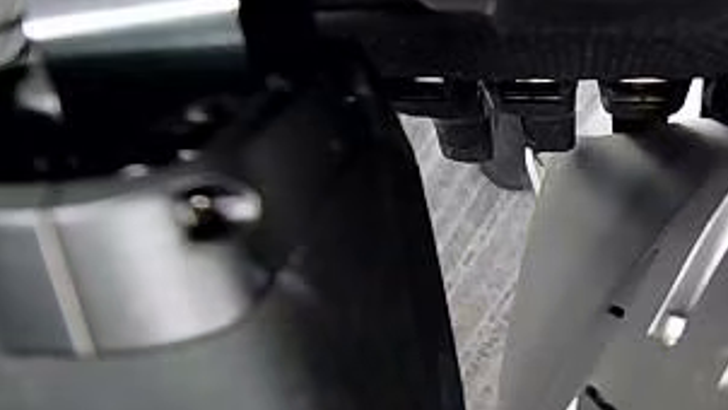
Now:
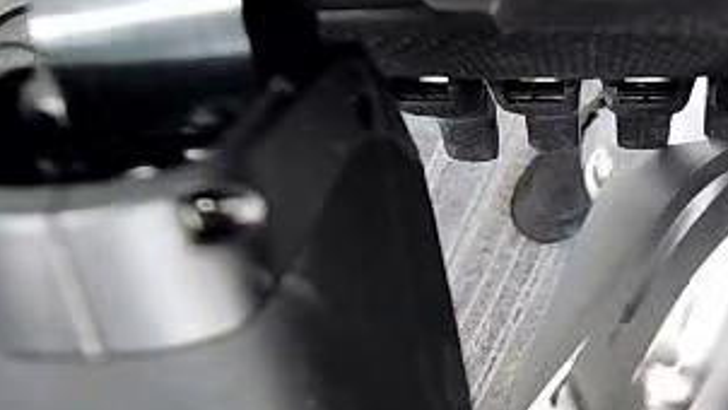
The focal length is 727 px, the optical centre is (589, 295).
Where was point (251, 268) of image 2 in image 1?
on the gripper
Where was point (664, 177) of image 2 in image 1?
out of view
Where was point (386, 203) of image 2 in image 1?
on the gripper
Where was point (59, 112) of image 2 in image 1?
on the gripper
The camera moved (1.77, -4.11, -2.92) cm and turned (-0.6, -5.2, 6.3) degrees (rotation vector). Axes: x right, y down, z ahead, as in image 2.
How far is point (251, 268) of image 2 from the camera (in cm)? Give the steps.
Same point in image 1: it moves with the camera, so can't triangulate
Depth ≈ 4.6 cm
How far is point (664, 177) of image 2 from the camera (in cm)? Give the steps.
Same point in image 1: out of view, so can't triangulate
Depth ≈ 16.7 cm
